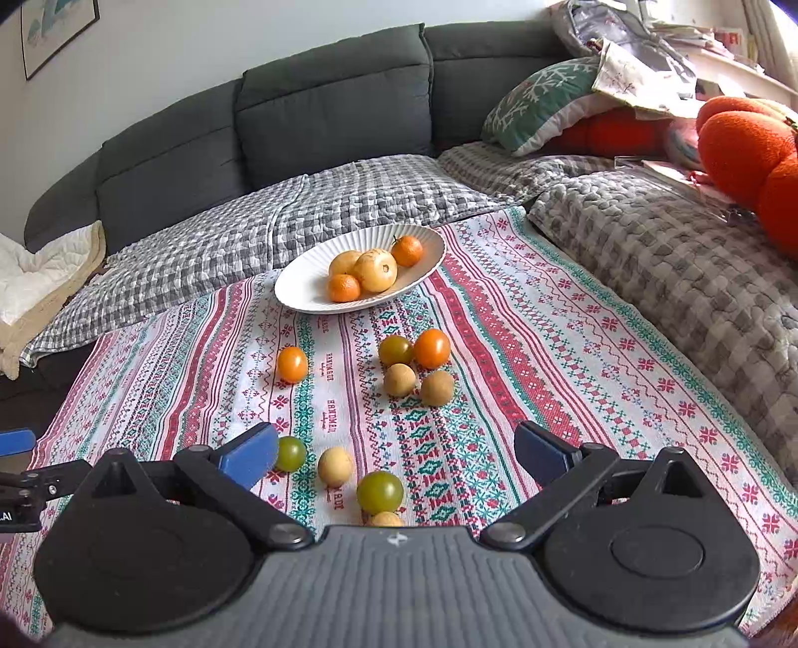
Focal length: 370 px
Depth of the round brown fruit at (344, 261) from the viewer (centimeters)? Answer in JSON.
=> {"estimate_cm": 44.1}
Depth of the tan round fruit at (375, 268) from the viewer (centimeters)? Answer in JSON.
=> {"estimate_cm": 41.7}
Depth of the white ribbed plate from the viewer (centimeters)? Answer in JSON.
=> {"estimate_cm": 45.5}
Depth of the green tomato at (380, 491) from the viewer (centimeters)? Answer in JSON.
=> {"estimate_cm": 21.3}
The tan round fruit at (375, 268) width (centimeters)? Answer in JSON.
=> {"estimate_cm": 5.0}
